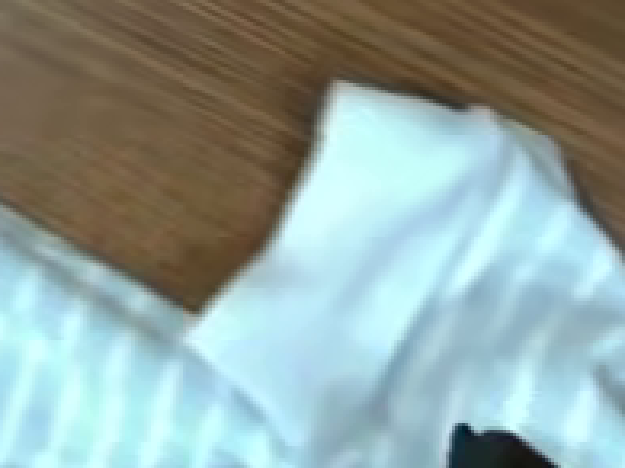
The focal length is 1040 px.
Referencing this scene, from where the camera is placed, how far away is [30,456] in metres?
0.215

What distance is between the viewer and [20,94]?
0.208 meters

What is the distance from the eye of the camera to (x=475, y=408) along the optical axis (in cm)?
21.6

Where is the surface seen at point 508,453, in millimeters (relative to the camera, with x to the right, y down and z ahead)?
(15, 17, 91)

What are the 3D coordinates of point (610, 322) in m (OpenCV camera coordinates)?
(0.057, 0.016, 0.215)

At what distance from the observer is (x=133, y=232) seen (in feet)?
0.695

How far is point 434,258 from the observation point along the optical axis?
212mm

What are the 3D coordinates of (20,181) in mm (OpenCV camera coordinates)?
(-60, -11, 210)

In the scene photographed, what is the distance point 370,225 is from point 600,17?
0.061 metres

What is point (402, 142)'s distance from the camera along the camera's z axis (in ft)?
0.688

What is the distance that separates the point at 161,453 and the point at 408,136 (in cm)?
8.1

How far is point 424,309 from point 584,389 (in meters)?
0.034

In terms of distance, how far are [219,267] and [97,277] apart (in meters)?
0.025

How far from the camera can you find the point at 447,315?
21.4 cm

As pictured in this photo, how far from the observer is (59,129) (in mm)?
209

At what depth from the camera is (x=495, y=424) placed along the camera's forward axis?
216 mm

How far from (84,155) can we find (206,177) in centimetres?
2.5

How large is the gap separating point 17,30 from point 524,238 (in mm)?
110
